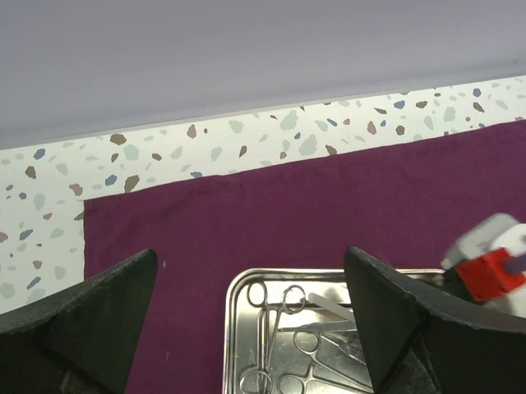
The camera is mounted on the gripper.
How far across, left or right, is the tray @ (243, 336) from the jaws? In millimetres, please. Leave out the unit. Count right as positive.
Answer:
-17
How far does the TCP still need to travel forward to reach the level of the tray? In millimetres, please. Leave out the unit.
Answer:
34
Say whether the arm needs to shift left or right to align with the cloth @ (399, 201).
Answer:
right
how much further does the gripper need to advance to be level with the cloth
In millimetres, please. Leave out the unit.
Answer:
179
